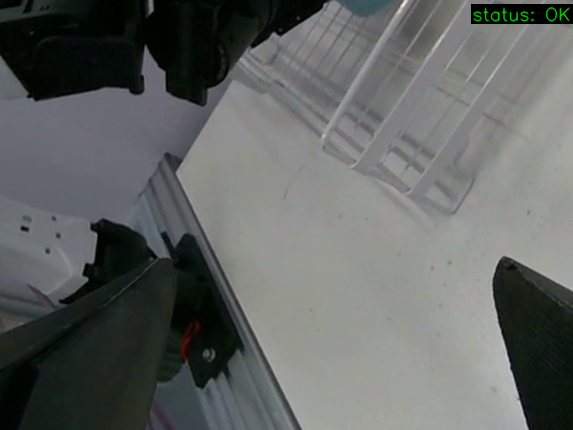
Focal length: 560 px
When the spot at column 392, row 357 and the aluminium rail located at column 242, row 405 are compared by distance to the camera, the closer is the spot at column 392, row 357.
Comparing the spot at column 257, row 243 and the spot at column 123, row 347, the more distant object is the spot at column 257, row 243.
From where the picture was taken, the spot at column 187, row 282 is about 621 millimetres away.
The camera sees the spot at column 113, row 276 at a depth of 550 millimetres.
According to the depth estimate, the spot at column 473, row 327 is 375 millimetres from the camera.
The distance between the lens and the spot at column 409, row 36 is 523 millimetres.
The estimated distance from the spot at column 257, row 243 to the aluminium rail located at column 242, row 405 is 164 millimetres.
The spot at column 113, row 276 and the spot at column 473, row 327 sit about 338 millimetres from each other.
